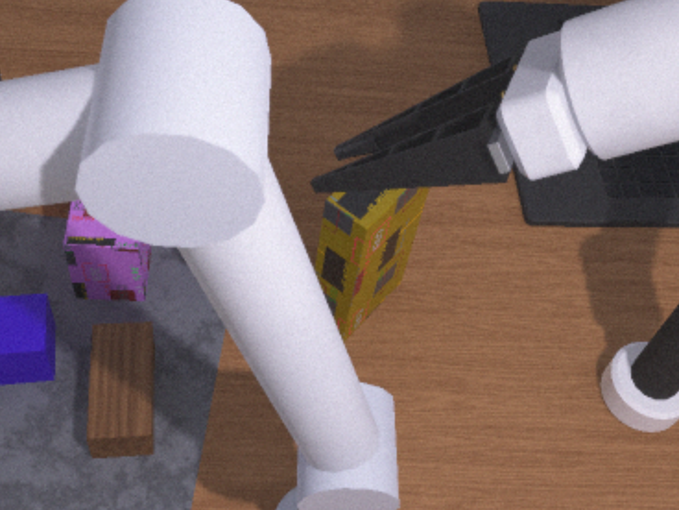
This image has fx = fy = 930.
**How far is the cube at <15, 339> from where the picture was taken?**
About 74.0 centimeters.

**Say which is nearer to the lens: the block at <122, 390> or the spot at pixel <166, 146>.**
The spot at pixel <166, 146> sits closer.

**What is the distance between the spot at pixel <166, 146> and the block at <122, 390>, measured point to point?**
It comes to 48.9 centimeters.

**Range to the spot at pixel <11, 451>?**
The camera is 74.3 centimeters from the spot at pixel <11, 451>.

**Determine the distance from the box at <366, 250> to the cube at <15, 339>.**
Somewhere around 28.8 centimeters.

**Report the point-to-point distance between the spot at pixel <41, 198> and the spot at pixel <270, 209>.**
It's about 8.3 centimeters.

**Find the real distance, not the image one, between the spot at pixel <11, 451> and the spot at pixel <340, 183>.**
Somewhere around 39.4 centimeters.

